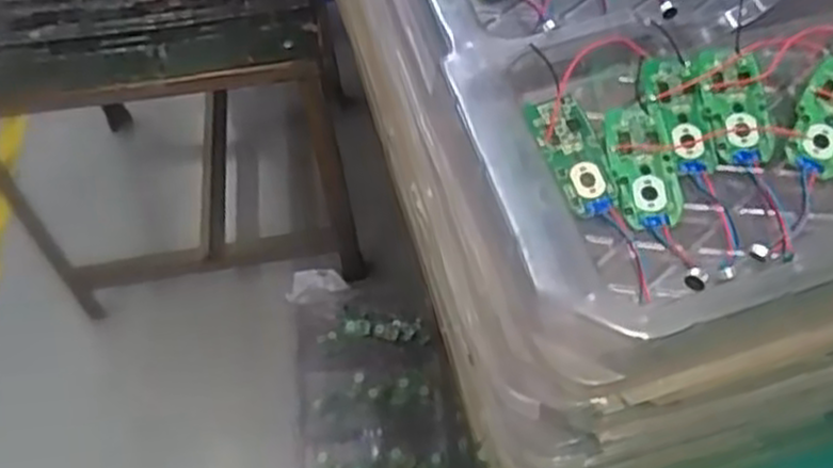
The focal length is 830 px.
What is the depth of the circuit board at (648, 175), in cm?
24.8
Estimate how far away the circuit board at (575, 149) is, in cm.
24.9
